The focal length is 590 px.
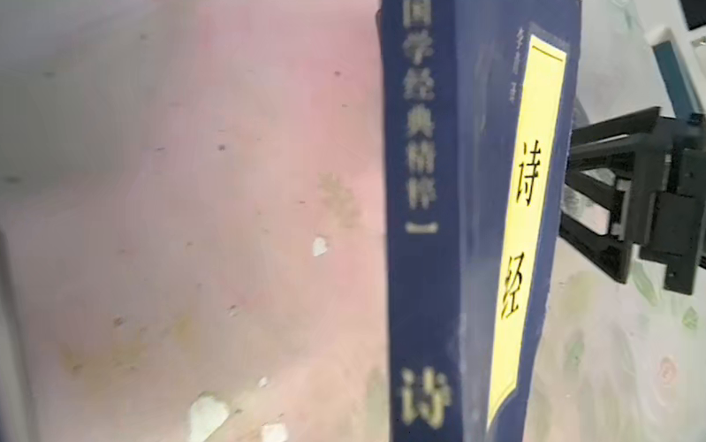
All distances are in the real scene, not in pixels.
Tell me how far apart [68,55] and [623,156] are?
27.0cm

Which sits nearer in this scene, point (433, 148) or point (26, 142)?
point (433, 148)

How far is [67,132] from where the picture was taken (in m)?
0.277

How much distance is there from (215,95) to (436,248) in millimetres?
277

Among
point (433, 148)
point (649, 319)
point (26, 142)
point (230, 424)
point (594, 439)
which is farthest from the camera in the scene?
point (649, 319)

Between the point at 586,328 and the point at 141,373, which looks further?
the point at 586,328

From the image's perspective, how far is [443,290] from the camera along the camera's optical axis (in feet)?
0.204

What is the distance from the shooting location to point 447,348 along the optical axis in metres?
0.063

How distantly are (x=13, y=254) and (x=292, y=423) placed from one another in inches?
5.65

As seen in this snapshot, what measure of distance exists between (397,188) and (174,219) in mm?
251

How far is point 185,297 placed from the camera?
0.295 meters

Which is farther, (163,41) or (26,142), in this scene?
(163,41)

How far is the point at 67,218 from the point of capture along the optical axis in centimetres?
27.2

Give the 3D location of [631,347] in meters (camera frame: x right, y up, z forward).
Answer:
(0.242, -0.103, 0.501)

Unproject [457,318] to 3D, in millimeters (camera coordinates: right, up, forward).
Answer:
(11, -9, 62)

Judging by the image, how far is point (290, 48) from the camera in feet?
1.154

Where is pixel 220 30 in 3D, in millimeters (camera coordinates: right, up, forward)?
(-71, 98, 327)

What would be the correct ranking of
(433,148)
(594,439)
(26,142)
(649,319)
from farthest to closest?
(649,319) → (594,439) → (26,142) → (433,148)

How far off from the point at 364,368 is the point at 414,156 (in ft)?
0.960

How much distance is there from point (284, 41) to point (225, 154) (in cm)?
7.8

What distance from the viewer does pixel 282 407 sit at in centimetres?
31.2

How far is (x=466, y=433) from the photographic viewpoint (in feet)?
0.212

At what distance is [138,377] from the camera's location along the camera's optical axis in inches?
10.98
